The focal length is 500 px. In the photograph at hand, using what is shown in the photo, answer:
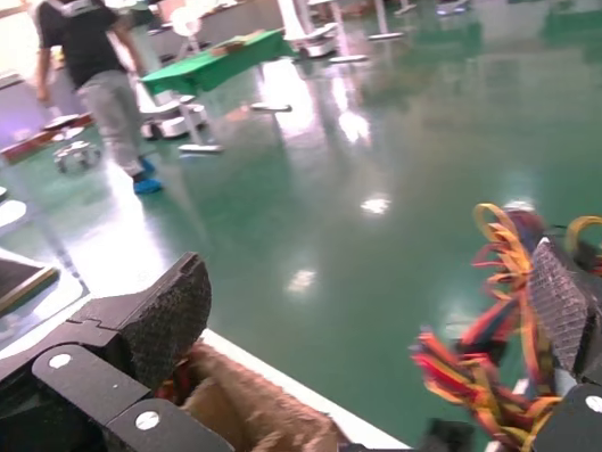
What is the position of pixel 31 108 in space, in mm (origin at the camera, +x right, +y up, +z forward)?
(-2821, 1232, 5346)

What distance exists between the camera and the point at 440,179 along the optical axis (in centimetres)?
265.6

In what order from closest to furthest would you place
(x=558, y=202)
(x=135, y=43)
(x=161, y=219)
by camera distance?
(x=558, y=202) → (x=161, y=219) → (x=135, y=43)

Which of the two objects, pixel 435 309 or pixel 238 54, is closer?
pixel 435 309

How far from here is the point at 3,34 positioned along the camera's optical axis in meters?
5.159

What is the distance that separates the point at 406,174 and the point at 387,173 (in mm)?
118

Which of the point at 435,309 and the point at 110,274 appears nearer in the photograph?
the point at 435,309

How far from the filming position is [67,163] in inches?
179.42

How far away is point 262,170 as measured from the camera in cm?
339.4

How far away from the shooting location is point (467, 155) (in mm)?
2820

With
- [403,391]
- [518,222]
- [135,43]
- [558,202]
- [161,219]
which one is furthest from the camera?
[135,43]

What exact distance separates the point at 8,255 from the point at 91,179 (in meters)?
2.232

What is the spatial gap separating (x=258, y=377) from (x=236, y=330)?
1651mm

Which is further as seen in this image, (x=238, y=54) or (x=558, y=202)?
(x=238, y=54)

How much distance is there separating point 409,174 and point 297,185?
690 mm

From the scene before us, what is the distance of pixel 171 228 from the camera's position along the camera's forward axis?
3.032 metres

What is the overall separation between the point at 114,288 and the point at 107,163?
220.2 cm

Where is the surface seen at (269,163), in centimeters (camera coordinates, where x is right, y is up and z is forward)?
(-21.6, 43.5, 346.2)

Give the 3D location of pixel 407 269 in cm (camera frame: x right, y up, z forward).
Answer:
(45.8, -18.4, 209.7)

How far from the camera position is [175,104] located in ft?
14.194

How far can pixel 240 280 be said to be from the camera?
2384 mm

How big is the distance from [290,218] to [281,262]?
0.396 m

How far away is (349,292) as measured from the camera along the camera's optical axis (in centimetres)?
208.6
